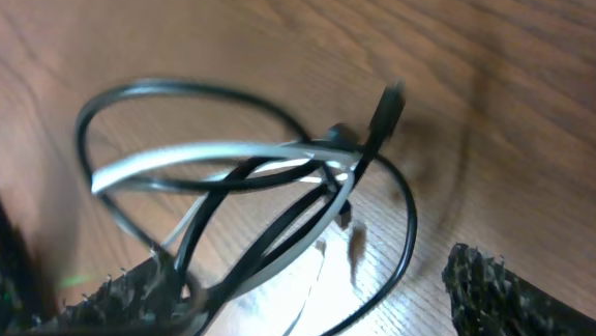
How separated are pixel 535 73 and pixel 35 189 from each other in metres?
0.522

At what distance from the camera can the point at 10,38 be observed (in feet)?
1.694

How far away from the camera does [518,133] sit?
174 mm

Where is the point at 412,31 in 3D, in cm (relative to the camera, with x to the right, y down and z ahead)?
(7.2, -8.6, 20.8)

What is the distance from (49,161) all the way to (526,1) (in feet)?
1.631

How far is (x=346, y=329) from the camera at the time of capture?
20.8 centimetres

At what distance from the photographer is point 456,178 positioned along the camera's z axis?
0.612 feet

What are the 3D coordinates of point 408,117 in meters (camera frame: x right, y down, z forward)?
(0.068, -0.031, 0.204)

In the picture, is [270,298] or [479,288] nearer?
[479,288]

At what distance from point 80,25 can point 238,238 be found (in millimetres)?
360

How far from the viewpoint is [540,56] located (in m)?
0.173

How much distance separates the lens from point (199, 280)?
269 mm

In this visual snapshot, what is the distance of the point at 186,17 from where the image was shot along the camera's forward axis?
31.7 centimetres

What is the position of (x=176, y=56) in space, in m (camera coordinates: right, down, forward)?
(-0.115, -0.106, 0.317)

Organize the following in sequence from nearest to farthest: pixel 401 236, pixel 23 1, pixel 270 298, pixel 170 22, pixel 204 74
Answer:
pixel 401 236 < pixel 270 298 < pixel 204 74 < pixel 170 22 < pixel 23 1

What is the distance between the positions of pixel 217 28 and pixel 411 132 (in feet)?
0.642

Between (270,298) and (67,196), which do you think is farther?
(67,196)

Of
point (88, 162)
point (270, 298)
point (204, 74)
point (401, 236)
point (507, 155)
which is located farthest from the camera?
point (88, 162)

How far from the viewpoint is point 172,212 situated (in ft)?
0.969

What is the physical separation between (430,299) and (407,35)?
0.520ft

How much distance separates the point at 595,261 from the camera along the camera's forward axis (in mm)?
154

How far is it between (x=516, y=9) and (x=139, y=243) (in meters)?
0.337

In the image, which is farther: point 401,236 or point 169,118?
point 169,118
